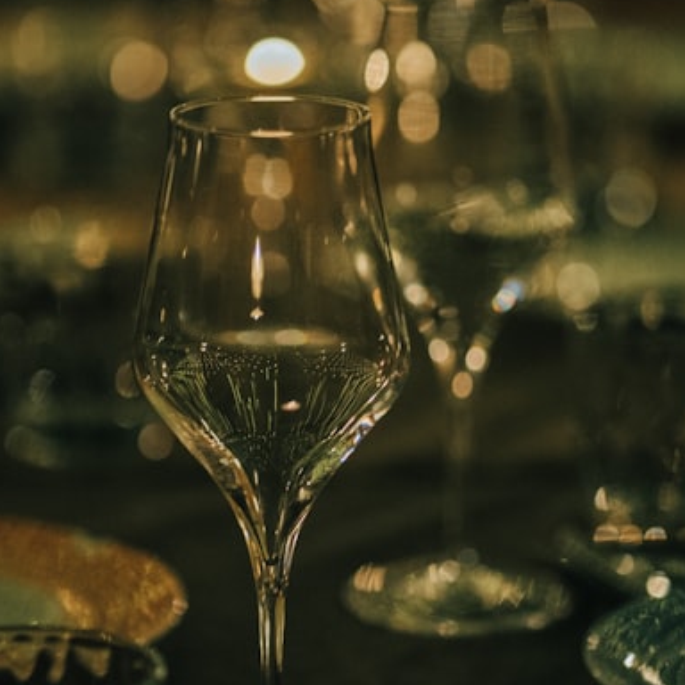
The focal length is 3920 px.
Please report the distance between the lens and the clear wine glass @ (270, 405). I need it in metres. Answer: around 1.27 m
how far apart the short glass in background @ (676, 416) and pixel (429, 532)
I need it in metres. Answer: around 0.12 m
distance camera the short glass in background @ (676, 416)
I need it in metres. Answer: around 1.55 m
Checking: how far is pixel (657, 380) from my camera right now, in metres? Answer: around 1.55 m
